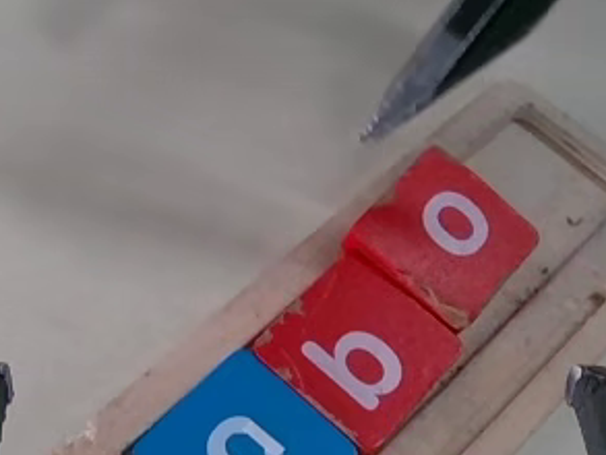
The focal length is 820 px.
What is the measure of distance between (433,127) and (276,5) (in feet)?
0.165

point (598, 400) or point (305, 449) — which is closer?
point (598, 400)

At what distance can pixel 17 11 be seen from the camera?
0.198 meters

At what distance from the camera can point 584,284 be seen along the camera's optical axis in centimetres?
17.8

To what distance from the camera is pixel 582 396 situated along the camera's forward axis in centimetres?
10.2

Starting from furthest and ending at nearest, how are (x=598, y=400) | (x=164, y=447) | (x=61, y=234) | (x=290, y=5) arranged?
1. (x=290, y=5)
2. (x=61, y=234)
3. (x=164, y=447)
4. (x=598, y=400)

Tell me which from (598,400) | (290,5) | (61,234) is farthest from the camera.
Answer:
(290,5)

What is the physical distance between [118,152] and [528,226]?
90 mm

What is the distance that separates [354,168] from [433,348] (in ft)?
0.158

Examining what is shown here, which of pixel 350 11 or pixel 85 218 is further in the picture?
pixel 350 11

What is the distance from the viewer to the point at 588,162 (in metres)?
0.196

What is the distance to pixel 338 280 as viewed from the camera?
0.164 meters

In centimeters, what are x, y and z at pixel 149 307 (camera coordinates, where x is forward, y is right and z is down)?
(16.3, -3.1, 1.6)

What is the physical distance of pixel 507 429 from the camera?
0.158 m

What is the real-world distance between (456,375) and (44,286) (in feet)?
0.278

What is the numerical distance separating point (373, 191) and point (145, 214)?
50 millimetres

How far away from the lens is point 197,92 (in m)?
0.194

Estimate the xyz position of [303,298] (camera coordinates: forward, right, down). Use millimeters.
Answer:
(160, 0, 14)

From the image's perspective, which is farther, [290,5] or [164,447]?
[290,5]

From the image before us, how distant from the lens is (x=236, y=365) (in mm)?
151

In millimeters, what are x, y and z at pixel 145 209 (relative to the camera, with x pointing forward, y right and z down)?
(176, -34, -4)

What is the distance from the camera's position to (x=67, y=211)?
0.567 ft

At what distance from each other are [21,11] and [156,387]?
0.339 ft
